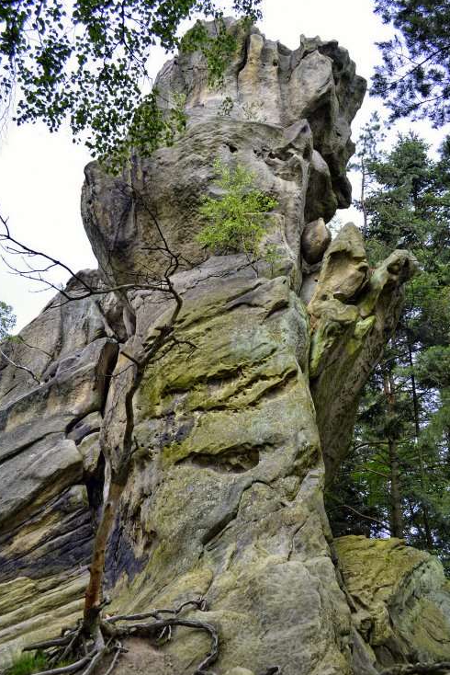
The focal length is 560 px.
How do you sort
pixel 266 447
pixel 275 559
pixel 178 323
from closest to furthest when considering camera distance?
pixel 275 559, pixel 266 447, pixel 178 323

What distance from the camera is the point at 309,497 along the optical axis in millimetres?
8681

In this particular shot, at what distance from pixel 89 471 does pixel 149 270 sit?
5367mm

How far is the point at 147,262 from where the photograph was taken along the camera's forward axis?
49.2ft

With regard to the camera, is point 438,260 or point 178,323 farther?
point 438,260

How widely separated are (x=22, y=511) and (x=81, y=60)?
32.0ft

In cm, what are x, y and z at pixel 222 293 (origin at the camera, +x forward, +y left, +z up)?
(1209, 5, 95)

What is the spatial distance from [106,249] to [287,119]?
24.5ft

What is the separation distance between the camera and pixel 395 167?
24.5 meters

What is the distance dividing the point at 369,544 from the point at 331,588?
5284mm

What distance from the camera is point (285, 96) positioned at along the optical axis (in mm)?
18491

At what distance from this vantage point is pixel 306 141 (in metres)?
16.2

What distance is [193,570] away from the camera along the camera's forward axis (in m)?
7.99

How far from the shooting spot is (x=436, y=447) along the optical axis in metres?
16.7

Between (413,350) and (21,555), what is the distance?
1485 centimetres

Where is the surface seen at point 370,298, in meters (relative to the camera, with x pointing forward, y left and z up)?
(14.10, -3.71, 0.99)

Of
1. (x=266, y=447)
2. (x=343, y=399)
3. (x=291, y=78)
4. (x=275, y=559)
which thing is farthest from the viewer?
(x=291, y=78)

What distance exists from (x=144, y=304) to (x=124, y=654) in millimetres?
8795

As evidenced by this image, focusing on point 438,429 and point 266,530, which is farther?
point 438,429

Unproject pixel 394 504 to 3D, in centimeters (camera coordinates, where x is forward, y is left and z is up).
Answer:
(1646, -506, -498)

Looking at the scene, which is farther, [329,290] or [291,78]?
[291,78]

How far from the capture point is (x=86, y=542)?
12334mm

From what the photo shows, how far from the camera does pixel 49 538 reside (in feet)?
40.8
